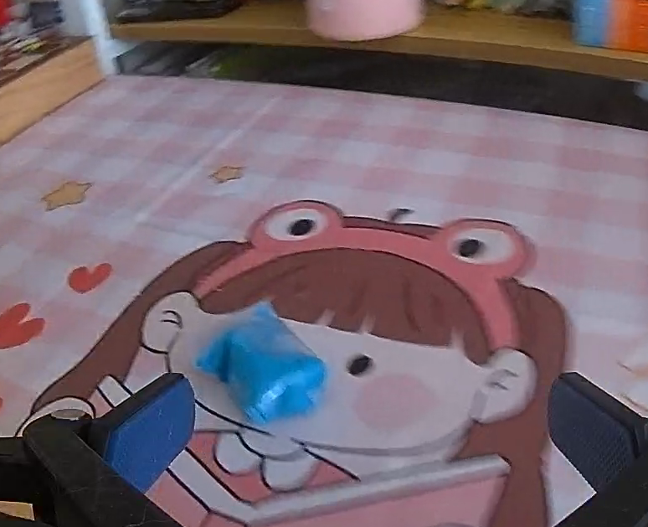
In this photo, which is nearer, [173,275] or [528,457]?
[528,457]

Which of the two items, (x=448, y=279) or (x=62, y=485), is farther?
(x=448, y=279)

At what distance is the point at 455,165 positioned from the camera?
355 millimetres

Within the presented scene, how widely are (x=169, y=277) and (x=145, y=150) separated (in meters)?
0.154

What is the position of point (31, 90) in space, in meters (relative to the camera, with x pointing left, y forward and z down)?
(0.255, 0.485, -0.145)

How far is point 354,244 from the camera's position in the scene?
0.306 metres

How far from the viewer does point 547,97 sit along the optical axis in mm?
454

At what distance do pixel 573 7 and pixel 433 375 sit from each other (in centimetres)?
33.1

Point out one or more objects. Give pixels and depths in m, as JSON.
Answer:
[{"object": "tabletop", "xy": [601, 195], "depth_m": 0.313}, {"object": "printed cartoon girl", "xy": [358, 338], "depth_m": 0.256}]

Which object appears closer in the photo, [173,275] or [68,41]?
[173,275]

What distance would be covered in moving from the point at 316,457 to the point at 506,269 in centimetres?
12.5

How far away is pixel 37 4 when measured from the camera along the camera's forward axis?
662 millimetres

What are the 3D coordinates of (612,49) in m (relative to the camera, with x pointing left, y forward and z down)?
(-0.196, 0.376, -0.146)

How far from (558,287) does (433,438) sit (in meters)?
0.097

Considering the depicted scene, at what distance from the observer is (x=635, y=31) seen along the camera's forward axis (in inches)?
14.22

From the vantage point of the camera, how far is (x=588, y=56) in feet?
1.247

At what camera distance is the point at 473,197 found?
1.072 feet

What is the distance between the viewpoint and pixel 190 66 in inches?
23.96
